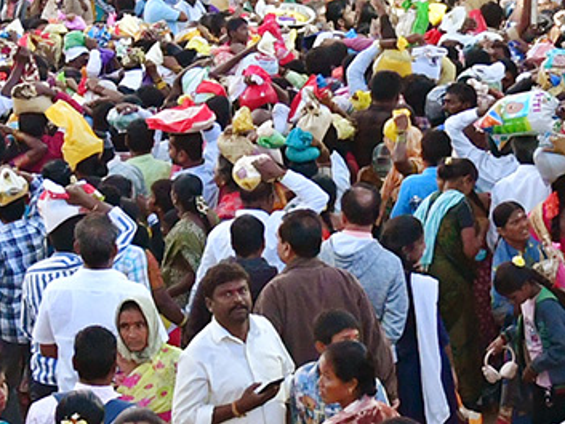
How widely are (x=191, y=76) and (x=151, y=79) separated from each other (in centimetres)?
58

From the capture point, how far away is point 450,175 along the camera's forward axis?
27.9 feet

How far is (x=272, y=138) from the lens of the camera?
33.3ft

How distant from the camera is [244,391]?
643 cm

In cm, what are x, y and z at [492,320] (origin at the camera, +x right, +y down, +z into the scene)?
(82, 43, 849)

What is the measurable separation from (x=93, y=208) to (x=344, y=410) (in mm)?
2553

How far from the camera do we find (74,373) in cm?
724

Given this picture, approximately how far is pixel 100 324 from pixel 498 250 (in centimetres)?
193

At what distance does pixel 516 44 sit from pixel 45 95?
438 centimetres

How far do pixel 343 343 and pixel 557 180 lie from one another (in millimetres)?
3396

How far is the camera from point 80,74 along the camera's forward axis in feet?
41.1

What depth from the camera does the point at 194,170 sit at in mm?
9444

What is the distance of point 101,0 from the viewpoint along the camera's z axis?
785 inches

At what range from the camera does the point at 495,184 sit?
9.38 m

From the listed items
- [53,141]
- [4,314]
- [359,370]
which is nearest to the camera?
[359,370]

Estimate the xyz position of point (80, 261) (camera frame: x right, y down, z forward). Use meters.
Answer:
(-0.73, 0.18, 7.63)

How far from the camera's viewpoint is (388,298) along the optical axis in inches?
306

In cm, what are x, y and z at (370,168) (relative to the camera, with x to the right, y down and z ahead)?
(42, -21, 1022)

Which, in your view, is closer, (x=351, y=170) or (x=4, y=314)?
(x=4, y=314)

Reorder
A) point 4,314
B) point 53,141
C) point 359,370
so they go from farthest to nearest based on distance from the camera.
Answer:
point 53,141
point 4,314
point 359,370

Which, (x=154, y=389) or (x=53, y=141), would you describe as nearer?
(x=154, y=389)

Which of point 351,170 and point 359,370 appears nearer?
point 359,370

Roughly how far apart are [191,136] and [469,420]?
1.78 m
